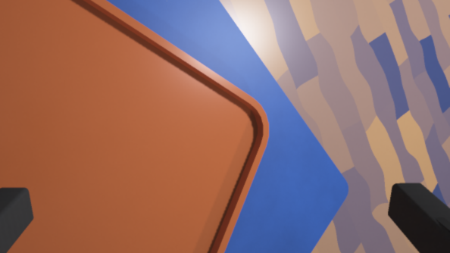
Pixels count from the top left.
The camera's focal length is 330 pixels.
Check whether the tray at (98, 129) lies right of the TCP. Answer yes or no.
No.

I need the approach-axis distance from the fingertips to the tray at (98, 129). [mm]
About 150 mm.

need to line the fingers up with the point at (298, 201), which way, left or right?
Right.

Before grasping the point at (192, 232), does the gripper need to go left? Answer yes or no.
Yes.

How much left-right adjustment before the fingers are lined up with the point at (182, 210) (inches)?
0.9 in left.

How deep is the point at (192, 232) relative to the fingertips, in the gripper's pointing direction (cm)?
About 15.3 cm.

